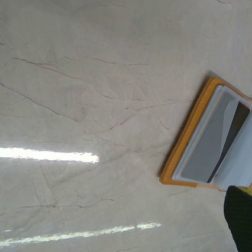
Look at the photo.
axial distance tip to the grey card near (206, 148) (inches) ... 4.4
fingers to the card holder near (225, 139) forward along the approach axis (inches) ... 4.8
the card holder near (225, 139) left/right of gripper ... right
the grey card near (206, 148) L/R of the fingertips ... right
